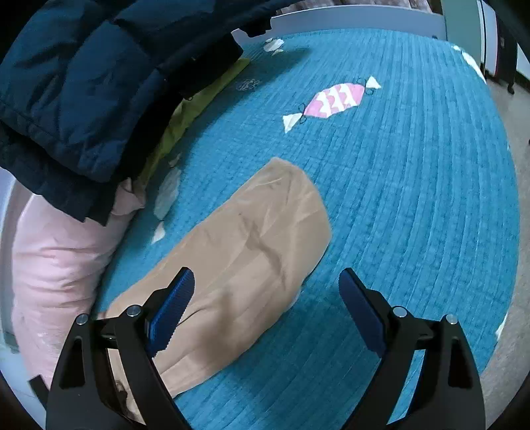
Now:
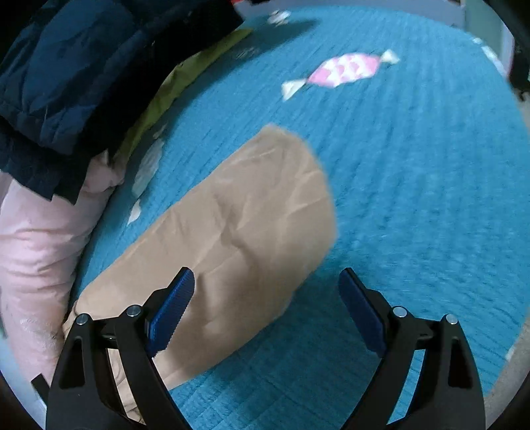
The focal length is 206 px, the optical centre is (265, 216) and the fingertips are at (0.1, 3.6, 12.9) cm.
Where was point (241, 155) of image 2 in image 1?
[254, 181]
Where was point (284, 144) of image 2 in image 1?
[289, 172]
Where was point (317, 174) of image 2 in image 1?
[314, 193]
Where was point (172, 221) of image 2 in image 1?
[201, 236]
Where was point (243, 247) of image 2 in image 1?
[265, 250]
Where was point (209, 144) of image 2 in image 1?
[225, 172]
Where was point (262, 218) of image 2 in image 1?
[278, 226]
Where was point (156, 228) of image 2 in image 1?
[185, 244]
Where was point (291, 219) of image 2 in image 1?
[299, 225]
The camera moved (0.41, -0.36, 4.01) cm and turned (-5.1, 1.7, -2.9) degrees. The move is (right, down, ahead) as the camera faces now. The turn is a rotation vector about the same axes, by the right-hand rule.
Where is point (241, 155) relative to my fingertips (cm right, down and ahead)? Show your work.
Same point in image 1: (254, 181)
Lens distortion: small
Without the rotation = (254, 181) rotated by (5.1, -1.7, 2.9) degrees = (250, 161)
Parallax in x = 250 - 241 = 9 px, too small to triangulate
Depth ≈ 17.3 cm
Right of the camera ≈ -2.0 cm
Down from the camera ≈ -5.3 cm
Offset = (right, down, depth) - fingertips = (-2.0, -5.3, 17.3) - (0.1, 3.6, 12.9) = (-2.1, -8.9, 4.4) cm
Between the fingers? no
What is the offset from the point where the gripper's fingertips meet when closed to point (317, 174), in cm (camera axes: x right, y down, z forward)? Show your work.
Same point in image 1: (314, 193)
Lens distortion: small
Without the rotation = (314, 193) rotated by (5.1, -1.7, 2.9) degrees = (310, 177)
Parallax in x = 310 - 317 = -7 px, too small to triangulate
Depth ≈ 13.8 cm
Right of the camera = (x - centre x) · depth / focal length = (317 - 265) · 13.8 / 206 = 3.5 cm
Down from the camera = (y - centre y) · depth / focal length = (174 - 216) · 13.8 / 206 = -2.8 cm
Offset = (right, down, depth) - fingertips = (3.5, -2.8, 13.8) - (0.1, 3.6, 12.9) = (3.4, -6.4, 0.9) cm
Between the fingers? no
